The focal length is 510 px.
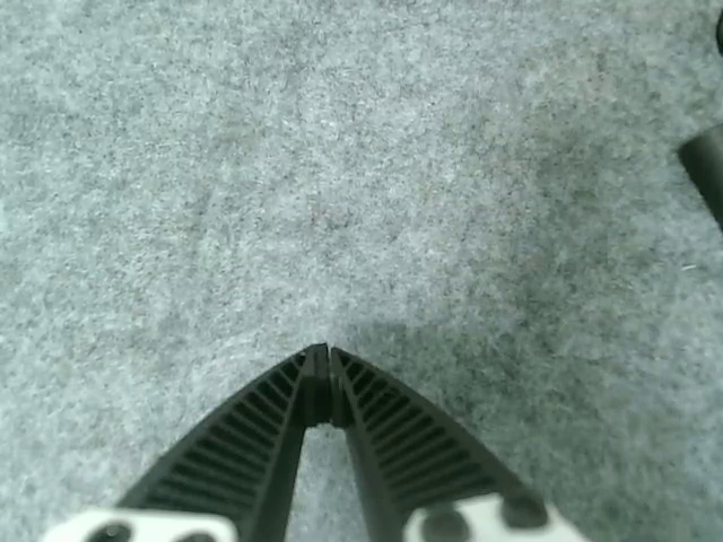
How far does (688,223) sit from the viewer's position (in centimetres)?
15.2

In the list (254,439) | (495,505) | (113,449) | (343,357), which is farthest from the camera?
(113,449)

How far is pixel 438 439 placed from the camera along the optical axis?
0.093 metres

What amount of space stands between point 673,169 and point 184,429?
164 millimetres

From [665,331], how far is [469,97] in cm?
9.1

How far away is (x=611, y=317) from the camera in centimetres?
14.8

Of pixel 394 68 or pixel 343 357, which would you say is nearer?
pixel 343 357

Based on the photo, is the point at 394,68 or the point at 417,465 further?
the point at 394,68

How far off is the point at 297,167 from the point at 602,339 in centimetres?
10.4

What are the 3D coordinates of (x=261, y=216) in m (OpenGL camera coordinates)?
(-0.030, 0.017, -0.157)

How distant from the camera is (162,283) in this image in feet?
0.506

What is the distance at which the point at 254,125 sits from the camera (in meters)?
0.163

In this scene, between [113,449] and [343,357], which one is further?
[113,449]

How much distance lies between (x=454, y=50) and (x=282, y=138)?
0.205 feet

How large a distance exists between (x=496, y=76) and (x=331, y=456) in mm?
127

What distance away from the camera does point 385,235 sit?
6.09 inches

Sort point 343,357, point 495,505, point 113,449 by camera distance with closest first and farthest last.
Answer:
point 495,505
point 343,357
point 113,449

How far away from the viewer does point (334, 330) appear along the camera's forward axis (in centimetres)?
15.0

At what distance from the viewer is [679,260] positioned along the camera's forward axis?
150mm

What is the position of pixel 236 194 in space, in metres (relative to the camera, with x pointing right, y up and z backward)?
(-0.038, 0.024, -0.159)

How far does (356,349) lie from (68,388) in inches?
3.33

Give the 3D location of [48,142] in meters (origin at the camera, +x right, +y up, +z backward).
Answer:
(-0.100, 0.041, -0.165)

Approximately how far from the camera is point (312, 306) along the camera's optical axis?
0.151 metres
